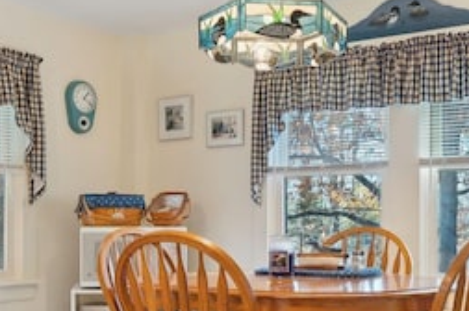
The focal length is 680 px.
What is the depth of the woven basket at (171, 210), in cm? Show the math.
Opposite edges: (147, 209), (190, 209)
Actual size ≈ 25.5 cm
Size in the image = 190 - 147 = 43 px
Distance from the camera = focal length * actual size / size in the image = 680 * 25.5 / 43 = 403.3 cm
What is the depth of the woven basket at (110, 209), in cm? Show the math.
Opposite edges: (75, 209), (145, 209)
Actual size ≈ 39.9 cm
Size in the image = 145 - 75 = 70 px
Distance from the camera = focal length * actual size / size in the image = 680 * 39.9 / 70 = 387.6 cm
